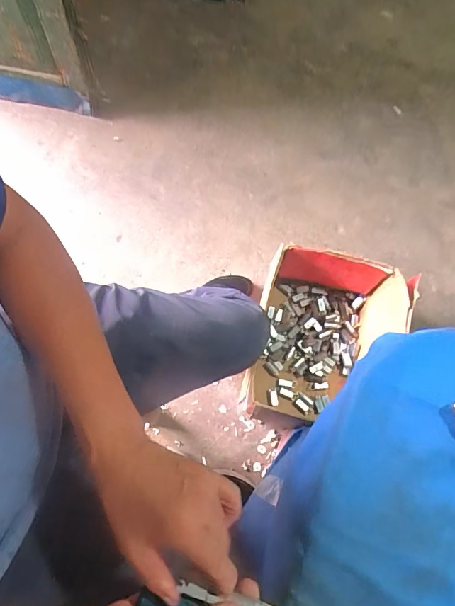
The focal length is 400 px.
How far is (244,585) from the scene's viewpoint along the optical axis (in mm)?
293

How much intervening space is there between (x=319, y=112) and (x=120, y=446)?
1.304m

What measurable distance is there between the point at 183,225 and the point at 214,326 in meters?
0.639

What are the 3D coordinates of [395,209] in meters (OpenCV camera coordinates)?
(0.440, -0.240, 1.175)

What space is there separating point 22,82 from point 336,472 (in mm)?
1314

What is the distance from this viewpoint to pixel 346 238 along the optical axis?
1158 mm

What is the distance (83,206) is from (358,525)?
1044mm

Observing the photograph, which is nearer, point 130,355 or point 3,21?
point 130,355

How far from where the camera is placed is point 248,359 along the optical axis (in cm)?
57.6

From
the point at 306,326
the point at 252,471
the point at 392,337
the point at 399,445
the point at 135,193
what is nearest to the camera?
the point at 399,445

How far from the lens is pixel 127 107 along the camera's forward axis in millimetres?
1389

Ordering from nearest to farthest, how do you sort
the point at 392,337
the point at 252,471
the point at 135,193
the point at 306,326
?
1. the point at 392,337
2. the point at 252,471
3. the point at 306,326
4. the point at 135,193

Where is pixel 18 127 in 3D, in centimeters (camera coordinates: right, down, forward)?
(-63.8, -52.3, 119.0)

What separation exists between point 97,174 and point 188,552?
1075 mm

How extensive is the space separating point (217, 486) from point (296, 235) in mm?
924

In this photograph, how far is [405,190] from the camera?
3.965 ft

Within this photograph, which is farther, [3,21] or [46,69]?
[46,69]

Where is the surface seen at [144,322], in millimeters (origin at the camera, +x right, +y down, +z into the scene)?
(-104, 27, 476)

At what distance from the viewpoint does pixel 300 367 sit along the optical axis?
3.316 ft

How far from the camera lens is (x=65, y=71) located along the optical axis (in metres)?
1.098

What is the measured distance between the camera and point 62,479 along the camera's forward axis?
1.368 ft

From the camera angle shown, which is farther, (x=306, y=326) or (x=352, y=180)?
(x=352, y=180)

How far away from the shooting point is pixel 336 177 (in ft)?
3.983
